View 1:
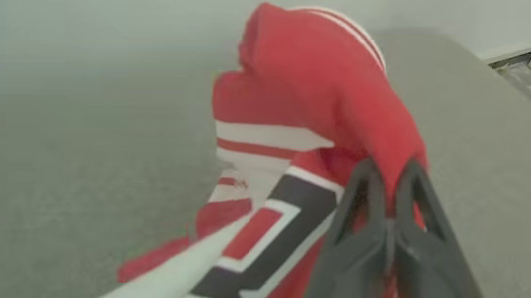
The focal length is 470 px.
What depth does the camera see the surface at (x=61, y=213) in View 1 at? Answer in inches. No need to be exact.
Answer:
About 11 in
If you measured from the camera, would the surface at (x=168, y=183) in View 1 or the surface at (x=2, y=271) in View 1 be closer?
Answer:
The surface at (x=2, y=271) in View 1
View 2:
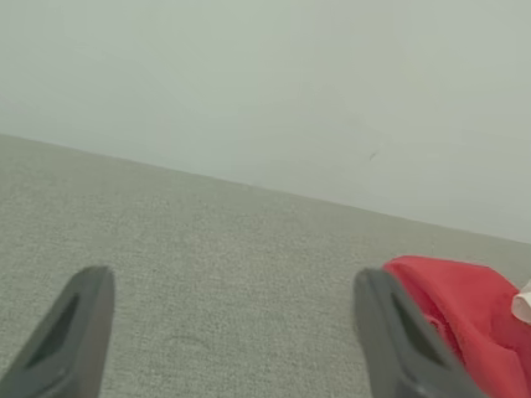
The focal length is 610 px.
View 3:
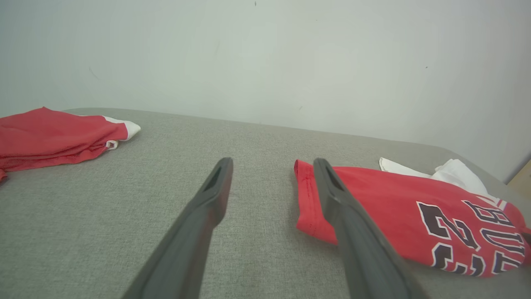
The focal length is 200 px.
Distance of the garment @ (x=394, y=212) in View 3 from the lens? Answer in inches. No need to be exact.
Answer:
About 9 in
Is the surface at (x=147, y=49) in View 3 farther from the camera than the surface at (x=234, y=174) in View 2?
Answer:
No
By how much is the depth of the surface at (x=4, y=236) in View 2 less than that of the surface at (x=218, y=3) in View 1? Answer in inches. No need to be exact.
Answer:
11 in
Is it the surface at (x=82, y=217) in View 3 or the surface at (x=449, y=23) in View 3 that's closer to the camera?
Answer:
The surface at (x=82, y=217) in View 3
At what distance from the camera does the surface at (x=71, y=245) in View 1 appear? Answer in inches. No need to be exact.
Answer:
About 10 in
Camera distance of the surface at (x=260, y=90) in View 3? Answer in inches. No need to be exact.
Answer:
About 24 in
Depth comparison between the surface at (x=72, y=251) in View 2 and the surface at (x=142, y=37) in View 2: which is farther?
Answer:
The surface at (x=142, y=37) in View 2
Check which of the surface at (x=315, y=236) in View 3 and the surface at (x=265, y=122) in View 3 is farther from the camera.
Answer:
The surface at (x=265, y=122) in View 3
